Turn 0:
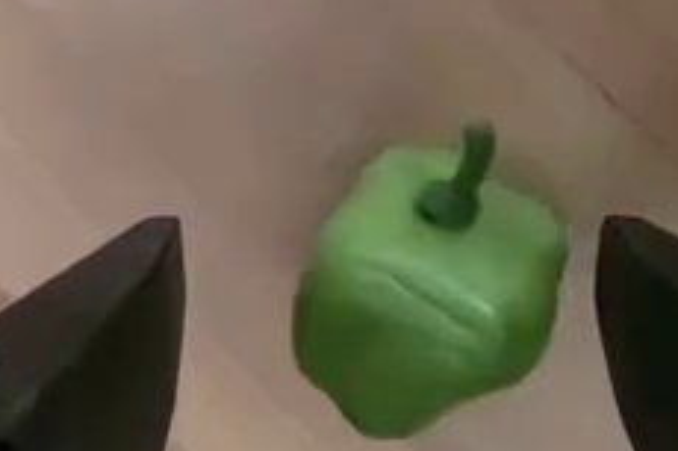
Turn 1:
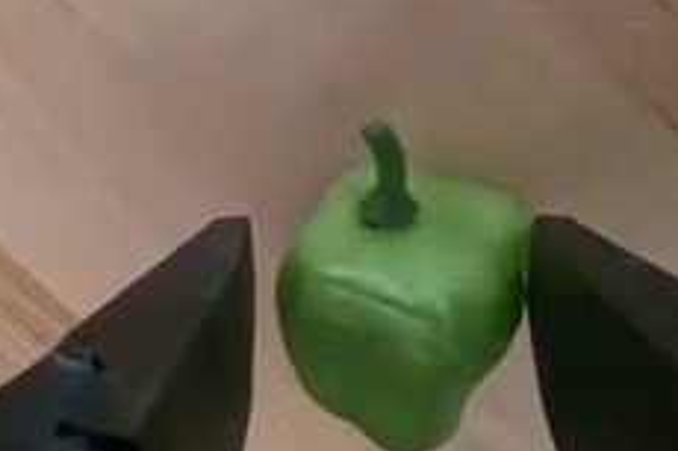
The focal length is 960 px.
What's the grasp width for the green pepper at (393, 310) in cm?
2.6 centimetres
